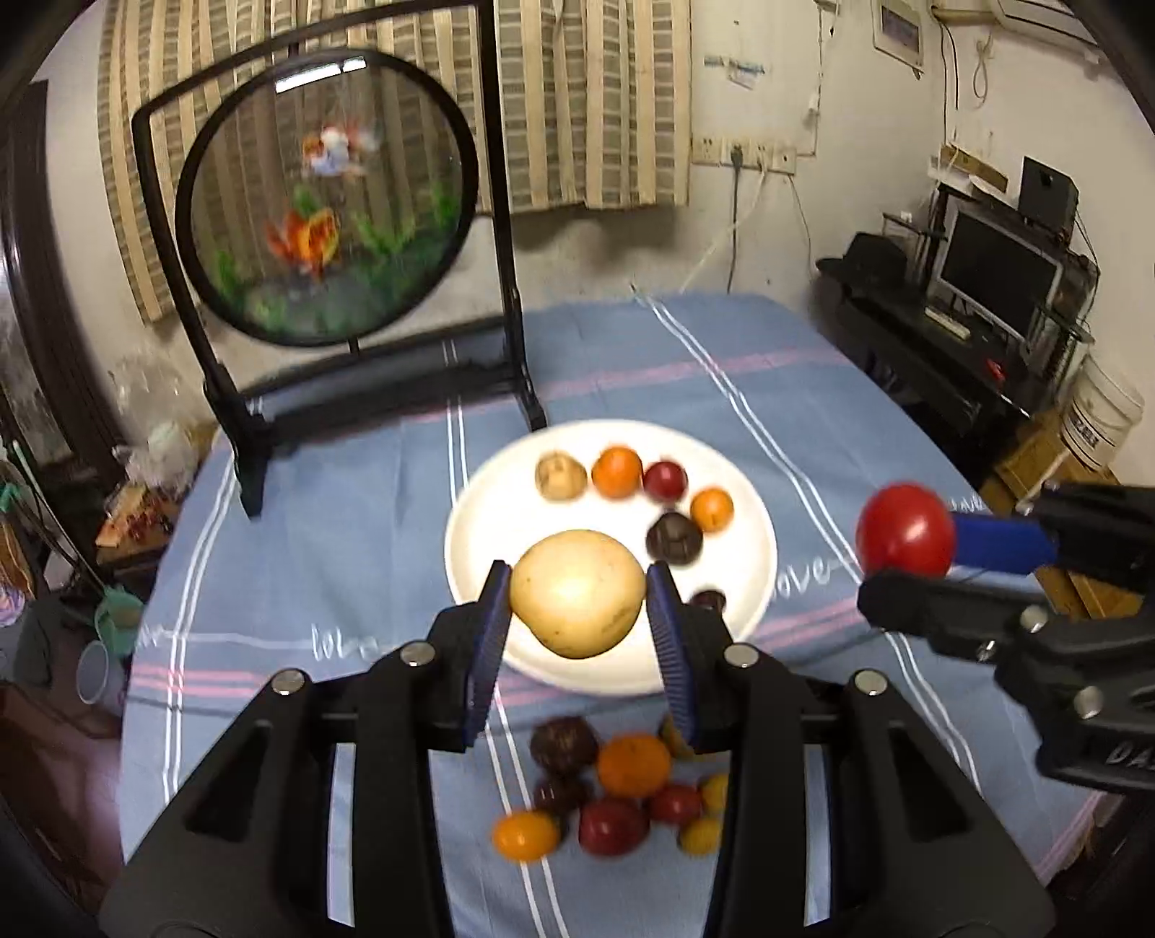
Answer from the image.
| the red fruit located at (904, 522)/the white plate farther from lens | The white plate. |
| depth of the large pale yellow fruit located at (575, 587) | 10.5 cm. |
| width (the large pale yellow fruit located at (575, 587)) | 3.4 cm. |
